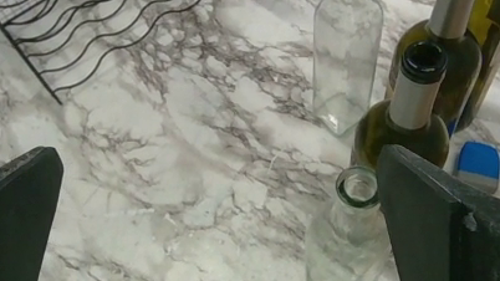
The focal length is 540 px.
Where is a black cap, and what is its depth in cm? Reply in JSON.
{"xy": [424, 60], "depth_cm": 35.2}
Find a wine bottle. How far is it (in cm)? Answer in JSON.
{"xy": [399, 122], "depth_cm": 39.2}
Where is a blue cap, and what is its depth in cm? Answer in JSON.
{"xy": [479, 156], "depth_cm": 59.0}
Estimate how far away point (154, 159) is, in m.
0.655
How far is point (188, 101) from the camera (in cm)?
69.8
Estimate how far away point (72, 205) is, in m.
0.632
